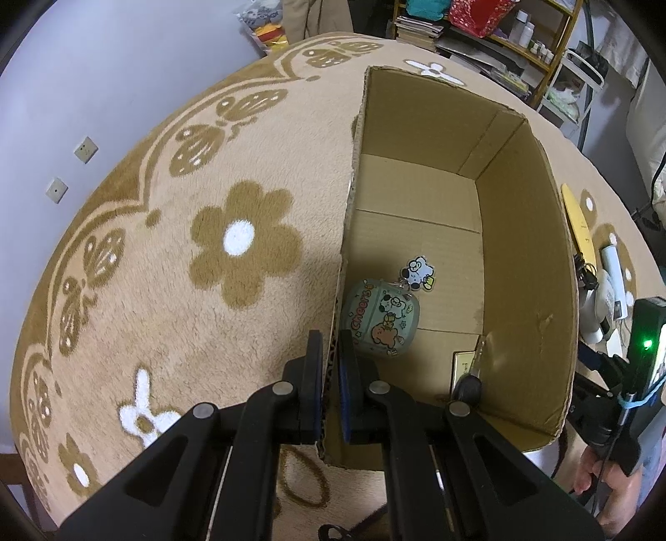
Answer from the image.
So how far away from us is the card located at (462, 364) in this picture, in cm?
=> 18.8 cm
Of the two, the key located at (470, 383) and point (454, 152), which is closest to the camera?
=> The key located at (470, 383)
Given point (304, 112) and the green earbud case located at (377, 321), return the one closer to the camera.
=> The green earbud case located at (377, 321)
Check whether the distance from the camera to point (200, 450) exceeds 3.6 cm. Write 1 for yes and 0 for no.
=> 1
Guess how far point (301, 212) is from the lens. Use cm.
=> 23.1 cm
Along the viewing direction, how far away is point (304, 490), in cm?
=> 16.0 cm
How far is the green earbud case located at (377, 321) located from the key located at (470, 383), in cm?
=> 10.3 cm
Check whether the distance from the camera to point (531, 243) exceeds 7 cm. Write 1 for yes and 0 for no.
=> 1
